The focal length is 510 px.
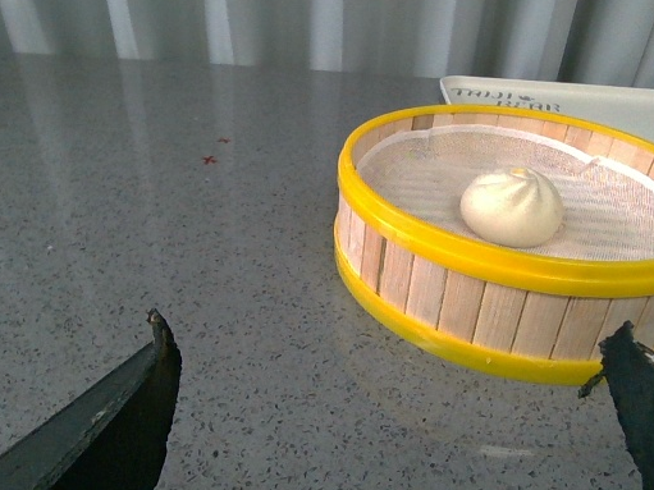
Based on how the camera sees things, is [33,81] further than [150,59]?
No

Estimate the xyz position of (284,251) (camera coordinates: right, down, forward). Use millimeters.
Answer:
(-27, 4, 330)

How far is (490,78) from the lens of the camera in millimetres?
698

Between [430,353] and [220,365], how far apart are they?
0.10 meters

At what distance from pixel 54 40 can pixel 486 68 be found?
0.64 metres

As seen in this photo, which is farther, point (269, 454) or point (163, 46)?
point (163, 46)

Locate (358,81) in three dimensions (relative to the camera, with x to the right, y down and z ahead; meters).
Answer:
(0.045, -0.227, 0.708)

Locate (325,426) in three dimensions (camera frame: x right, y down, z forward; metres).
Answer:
(0.000, 0.077, 0.215)

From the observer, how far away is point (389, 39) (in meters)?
0.73

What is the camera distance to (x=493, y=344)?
0.23 meters

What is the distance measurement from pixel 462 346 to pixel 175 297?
0.515ft

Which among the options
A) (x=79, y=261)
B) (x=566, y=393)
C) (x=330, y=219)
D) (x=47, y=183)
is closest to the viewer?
(x=566, y=393)

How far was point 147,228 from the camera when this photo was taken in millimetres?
350

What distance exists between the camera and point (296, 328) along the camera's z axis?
0.27m

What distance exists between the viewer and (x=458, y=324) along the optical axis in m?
0.24

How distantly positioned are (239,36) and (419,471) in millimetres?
665

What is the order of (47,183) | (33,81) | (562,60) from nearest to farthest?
(47,183) < (33,81) < (562,60)

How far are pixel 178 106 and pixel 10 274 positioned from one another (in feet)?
1.08

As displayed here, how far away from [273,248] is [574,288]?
0.18m

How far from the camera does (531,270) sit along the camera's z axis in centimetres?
21.0

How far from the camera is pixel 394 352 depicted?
10.02 inches

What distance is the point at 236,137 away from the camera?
0.50 m

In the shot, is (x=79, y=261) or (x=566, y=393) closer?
(x=566, y=393)
